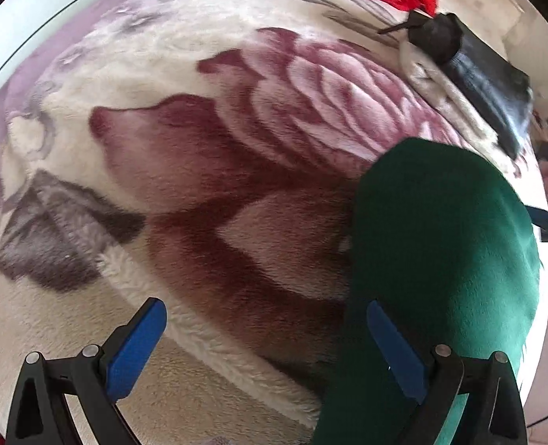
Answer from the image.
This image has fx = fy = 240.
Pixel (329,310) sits 17.3 cm from the camera.
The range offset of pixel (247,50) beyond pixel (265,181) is 4.4 cm.
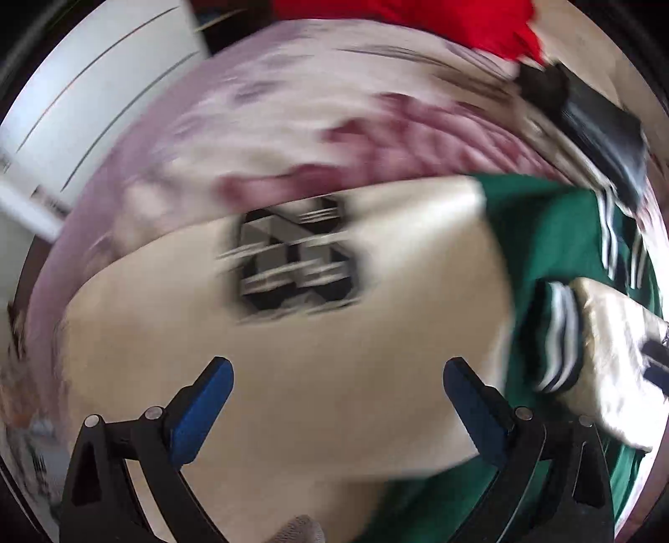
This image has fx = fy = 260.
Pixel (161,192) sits 25.3 cm from the camera.
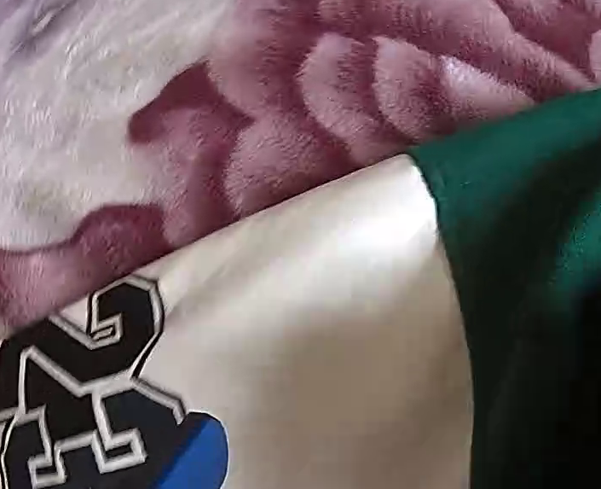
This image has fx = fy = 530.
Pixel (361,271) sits 20.3 cm from the camera.
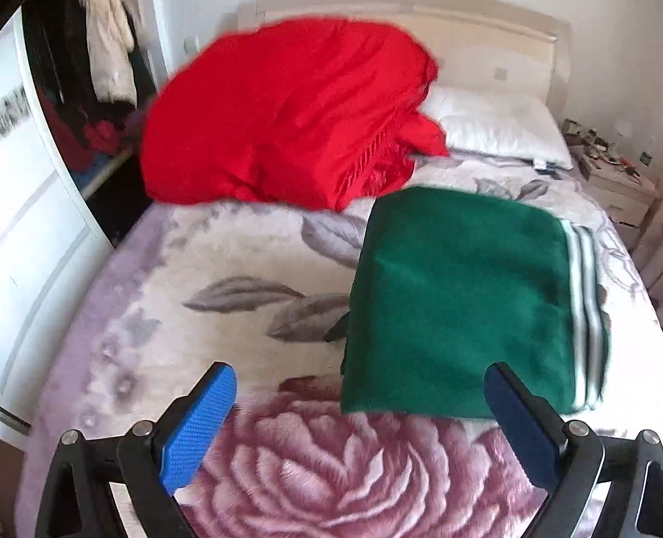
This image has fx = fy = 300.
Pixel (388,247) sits 32.9 cm from the camera.
